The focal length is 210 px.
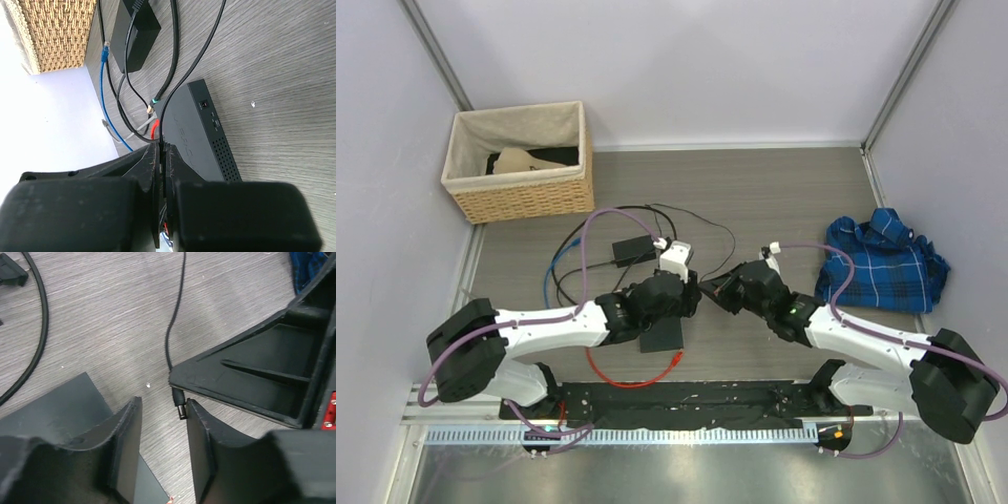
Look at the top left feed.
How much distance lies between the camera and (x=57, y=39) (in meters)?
0.51

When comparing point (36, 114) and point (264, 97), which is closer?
point (264, 97)

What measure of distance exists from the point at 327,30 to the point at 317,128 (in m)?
0.07

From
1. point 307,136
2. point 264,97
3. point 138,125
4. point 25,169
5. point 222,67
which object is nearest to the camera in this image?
point 307,136

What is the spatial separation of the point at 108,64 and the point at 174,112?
0.30 meters

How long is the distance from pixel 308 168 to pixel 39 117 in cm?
72.6

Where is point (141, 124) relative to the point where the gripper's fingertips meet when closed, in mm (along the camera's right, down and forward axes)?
(-57, -20, 295)

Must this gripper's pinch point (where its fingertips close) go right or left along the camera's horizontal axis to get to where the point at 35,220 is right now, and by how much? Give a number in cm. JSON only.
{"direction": "left", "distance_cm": 1.7}

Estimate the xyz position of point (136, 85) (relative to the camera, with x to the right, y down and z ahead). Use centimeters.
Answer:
(-6.2, -7.8, 39.8)

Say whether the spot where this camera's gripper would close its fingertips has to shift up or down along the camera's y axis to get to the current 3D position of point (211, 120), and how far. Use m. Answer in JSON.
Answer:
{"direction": "up", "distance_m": 0.023}

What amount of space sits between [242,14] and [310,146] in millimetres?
124

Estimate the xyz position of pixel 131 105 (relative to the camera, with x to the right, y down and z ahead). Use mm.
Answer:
(-82, -45, 455)

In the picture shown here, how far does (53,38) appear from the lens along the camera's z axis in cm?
49.9

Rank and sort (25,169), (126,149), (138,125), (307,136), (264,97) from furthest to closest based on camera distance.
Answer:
(25,169)
(126,149)
(138,125)
(264,97)
(307,136)

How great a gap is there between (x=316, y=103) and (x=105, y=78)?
0.50 metres

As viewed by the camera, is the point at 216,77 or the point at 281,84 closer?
the point at 281,84

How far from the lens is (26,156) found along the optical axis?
0.64 meters

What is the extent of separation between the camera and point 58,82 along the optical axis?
27.24 inches

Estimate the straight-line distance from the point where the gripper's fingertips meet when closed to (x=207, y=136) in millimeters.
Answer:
93

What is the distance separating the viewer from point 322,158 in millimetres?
159

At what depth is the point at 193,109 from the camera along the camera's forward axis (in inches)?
9.19

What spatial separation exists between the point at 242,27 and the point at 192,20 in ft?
0.22

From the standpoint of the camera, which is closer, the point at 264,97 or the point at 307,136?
the point at 307,136

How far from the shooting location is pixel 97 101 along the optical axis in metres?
0.75

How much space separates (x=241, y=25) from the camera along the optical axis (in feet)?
0.59

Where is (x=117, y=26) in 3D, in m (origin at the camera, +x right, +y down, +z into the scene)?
(-0.075, -0.146, 0.300)

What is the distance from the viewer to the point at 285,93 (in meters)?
0.17
